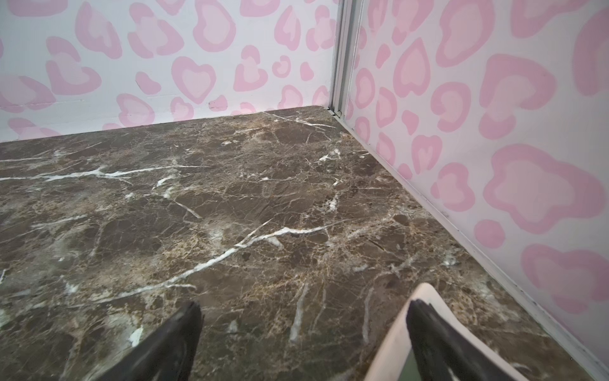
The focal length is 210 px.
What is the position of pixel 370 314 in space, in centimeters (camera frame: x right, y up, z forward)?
(5.4, -9.2, 17.0)

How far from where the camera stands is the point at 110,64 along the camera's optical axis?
1.139 feet

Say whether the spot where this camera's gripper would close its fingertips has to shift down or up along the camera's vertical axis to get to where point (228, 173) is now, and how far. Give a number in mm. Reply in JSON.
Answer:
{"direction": "up", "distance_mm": 73}

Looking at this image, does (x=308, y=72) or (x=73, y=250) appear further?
(x=308, y=72)

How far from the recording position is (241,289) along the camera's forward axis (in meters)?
0.18

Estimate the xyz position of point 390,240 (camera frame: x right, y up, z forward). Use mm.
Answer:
(91, -48, 221)

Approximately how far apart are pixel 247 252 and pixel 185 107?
348 mm

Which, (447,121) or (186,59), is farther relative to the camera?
(186,59)

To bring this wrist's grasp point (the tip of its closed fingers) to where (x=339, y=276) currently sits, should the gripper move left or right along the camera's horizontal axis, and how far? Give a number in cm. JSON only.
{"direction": "right", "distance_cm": 3.4}

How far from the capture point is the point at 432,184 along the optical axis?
1.076 ft

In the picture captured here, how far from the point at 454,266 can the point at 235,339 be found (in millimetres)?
201

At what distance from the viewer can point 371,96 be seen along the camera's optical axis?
0.42 meters

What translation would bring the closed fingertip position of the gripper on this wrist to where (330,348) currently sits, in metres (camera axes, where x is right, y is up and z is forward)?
(0.021, -0.055, 0.059)

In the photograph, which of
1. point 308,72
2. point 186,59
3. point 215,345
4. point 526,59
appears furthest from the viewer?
point 308,72

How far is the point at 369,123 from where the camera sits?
442 millimetres

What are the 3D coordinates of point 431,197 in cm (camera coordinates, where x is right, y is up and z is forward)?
(20.0, -1.0, 33.1)

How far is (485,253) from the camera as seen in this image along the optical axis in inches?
10.65

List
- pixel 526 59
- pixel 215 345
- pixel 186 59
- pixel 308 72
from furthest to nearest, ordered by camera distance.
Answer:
pixel 308 72
pixel 186 59
pixel 526 59
pixel 215 345

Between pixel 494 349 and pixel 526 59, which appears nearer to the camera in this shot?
pixel 494 349

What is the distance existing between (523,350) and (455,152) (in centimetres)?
21.0

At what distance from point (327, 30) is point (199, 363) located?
508 millimetres

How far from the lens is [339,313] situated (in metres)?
0.17

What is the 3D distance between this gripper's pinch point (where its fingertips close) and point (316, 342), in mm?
81

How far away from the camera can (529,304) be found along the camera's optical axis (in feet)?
0.59

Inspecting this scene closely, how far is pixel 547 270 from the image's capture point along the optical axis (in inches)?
8.58

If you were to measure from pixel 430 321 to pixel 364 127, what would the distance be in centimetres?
42.6

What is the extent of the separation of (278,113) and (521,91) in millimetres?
351
